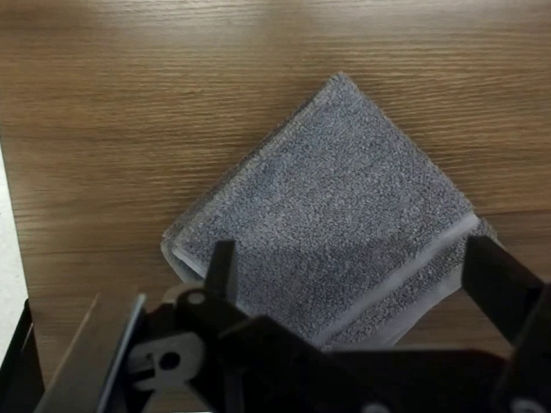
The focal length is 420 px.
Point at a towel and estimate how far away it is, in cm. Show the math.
Position in the image: (348, 219)
Opposite edges: (247, 156), (408, 328)
Size in the image = sqrt((408 - 247)**2 + (328 - 156)**2) = 236 px
Real size ~ 18.4 cm
Depth = focal length * real size / size in the image = 420 * 18.4 / 236 = 32.7 cm
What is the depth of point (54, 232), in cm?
32.3
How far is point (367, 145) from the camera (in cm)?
29.0
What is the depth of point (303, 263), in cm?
31.2
